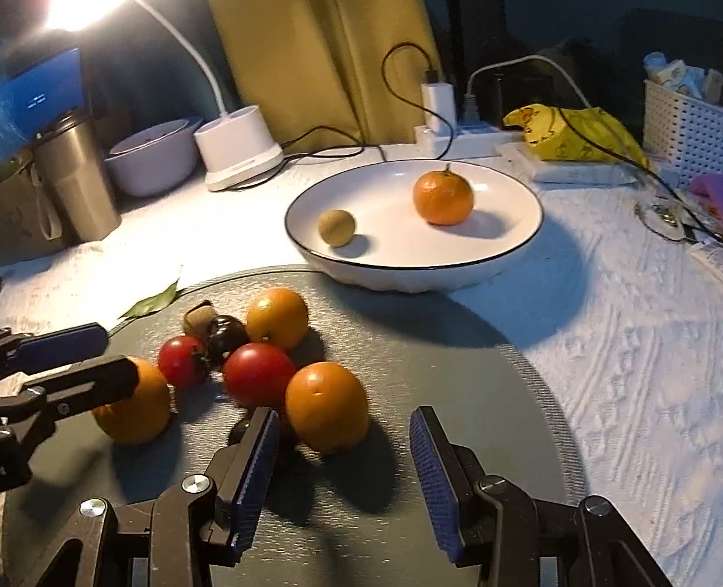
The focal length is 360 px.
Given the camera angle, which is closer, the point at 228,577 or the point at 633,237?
the point at 228,577

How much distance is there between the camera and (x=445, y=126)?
1.243ft

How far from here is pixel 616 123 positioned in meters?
0.287

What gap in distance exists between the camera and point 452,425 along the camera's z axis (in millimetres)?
142

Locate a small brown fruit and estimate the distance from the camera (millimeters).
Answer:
(337,227), 234 millimeters

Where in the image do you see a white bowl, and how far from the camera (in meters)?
(496, 265), 0.181 meters

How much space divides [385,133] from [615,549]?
0.474 metres

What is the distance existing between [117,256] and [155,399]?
0.252 metres

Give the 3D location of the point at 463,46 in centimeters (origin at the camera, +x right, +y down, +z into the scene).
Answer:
(13.7, -32.9, 38.6)

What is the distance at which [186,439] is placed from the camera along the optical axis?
0.150 meters

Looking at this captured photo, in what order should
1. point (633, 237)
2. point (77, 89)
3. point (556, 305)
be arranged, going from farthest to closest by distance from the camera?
point (77, 89) > point (633, 237) > point (556, 305)

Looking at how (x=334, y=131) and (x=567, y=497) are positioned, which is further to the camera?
(x=334, y=131)

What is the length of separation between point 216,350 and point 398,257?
12.6 centimetres

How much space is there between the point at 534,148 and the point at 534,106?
2.09 inches

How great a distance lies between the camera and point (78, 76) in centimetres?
36.0

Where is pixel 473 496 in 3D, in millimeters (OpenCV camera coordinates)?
(26, 46, 71)

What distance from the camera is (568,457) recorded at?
0.120 meters

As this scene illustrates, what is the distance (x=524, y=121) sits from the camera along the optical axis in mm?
327

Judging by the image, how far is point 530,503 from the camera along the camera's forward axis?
66 millimetres
